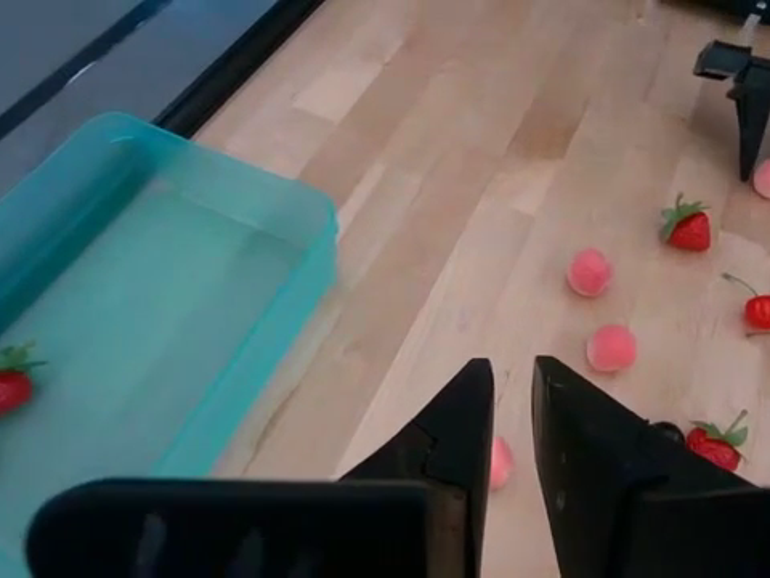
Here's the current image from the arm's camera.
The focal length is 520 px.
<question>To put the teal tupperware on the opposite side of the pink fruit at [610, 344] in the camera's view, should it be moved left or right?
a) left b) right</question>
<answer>b</answer>
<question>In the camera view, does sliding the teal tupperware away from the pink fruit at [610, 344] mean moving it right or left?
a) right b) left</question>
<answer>b</answer>
